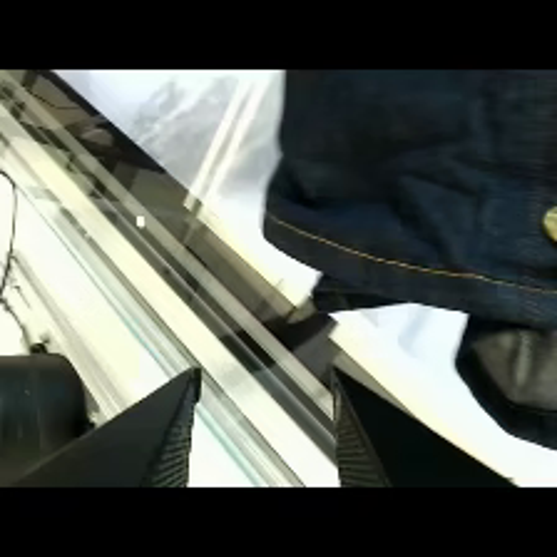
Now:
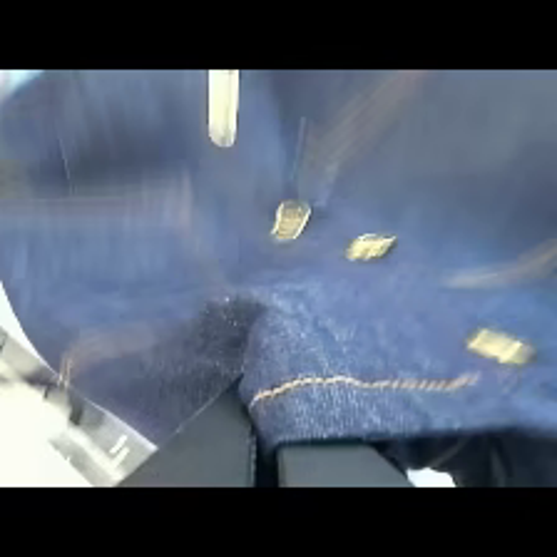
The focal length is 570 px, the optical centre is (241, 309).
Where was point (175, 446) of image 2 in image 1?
on the gripper
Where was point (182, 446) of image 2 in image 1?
on the gripper
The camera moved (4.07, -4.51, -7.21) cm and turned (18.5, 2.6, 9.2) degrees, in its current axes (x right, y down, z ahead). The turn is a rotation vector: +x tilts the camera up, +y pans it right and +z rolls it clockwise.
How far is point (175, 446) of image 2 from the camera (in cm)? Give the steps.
In image 1: it moves with the camera, so can't triangulate
Depth ≈ 11.4 cm
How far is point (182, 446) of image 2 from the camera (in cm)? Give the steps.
In image 1: it moves with the camera, so can't triangulate
Depth ≈ 11.4 cm
